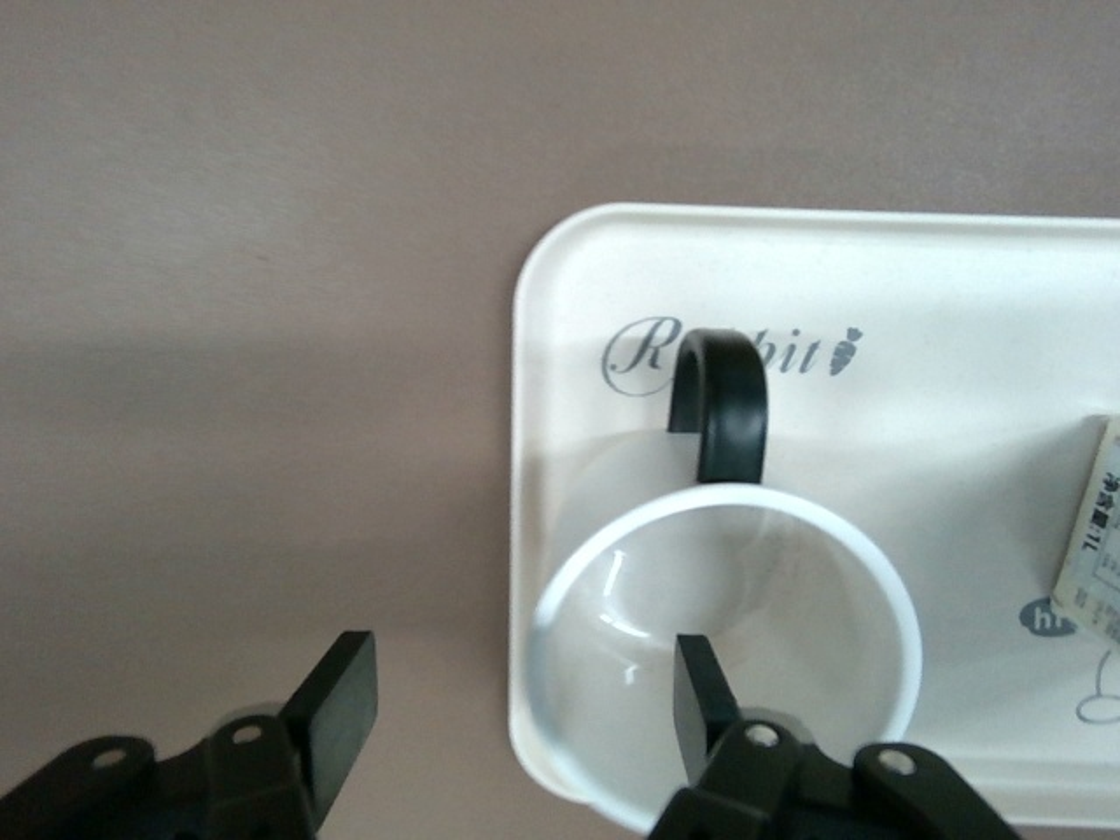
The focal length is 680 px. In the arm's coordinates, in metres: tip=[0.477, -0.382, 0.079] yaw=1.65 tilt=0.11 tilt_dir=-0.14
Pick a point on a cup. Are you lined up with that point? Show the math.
Cup: pixel (671, 543)
Spot straight below the gripper: (523, 683)
Gap right in the image ≈ 0.045 m
Gap up in the image ≈ 0.004 m
Image right, in the arm's axes = (cos(yaw), sin(yaw)) = (cos(1.65), sin(1.65)) = (-0.079, 0.997)
Image up, in the arm's axes = (-sin(yaw), cos(yaw)) = (-0.997, -0.079)
Move = gap right · image right + gap up · image up = 0.045 · (-0.079, 0.997) + 0.004 · (-0.997, -0.079) = (-0.008, 0.045) m
Target = tip + move = (0.477, -0.382) + (-0.008, 0.045) = (0.469, -0.337) m
Length of the move = √((-0.008)² + 0.045²) = 0.046 m
Lined up (within 0.02 m)? 0.046 ≥ 0.02, so no
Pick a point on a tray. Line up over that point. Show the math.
Tray: pixel (942, 375)
Spot straight below the gripper: (523, 683)
Gap right in the image ≈ 0.136 m
Gap up in the image ≈ 0.063 m
Image right, in the arm's axes = (cos(yaw), sin(yaw)) = (cos(1.65), sin(1.65)) = (-0.079, 0.997)
Image up, in the arm's axes = (-sin(yaw), cos(yaw)) = (-0.997, -0.079)
Move = gap right · image right + gap up · image up = 0.136 · (-0.079, 0.997) + 0.063 · (-0.997, -0.079) = (-0.074, 0.131) m
Target = tip + move = (0.477, -0.382) + (-0.074, 0.131) = (0.403, -0.251) m
Length of the move = √((-0.074)² + 0.131²) = 0.150 m
Lined up before the move (within 0.02 m)? 0.150 ≥ 0.02, so no
